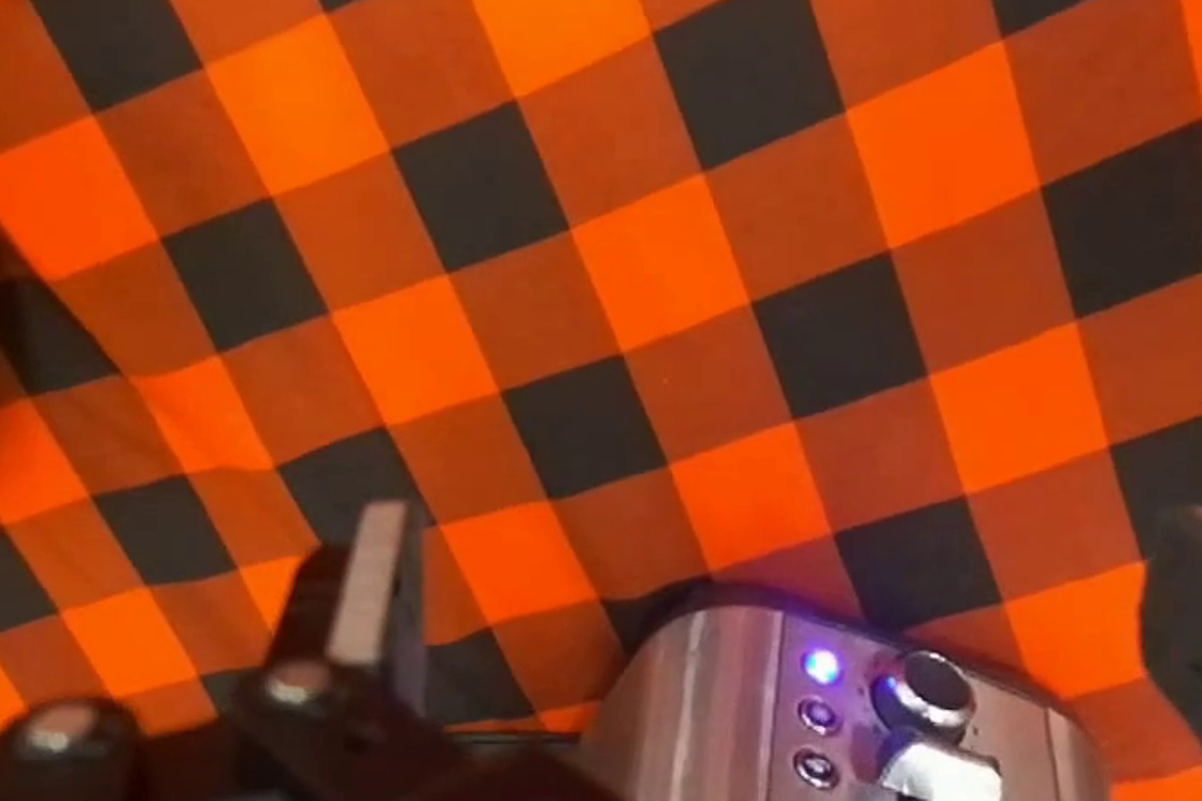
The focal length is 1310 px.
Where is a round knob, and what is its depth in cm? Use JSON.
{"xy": [923, 694], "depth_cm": 34.7}
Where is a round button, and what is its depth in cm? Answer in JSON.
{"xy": [811, 762], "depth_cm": 33.3}
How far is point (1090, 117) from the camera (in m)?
0.321
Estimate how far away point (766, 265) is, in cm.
35.6
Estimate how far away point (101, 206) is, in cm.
39.3
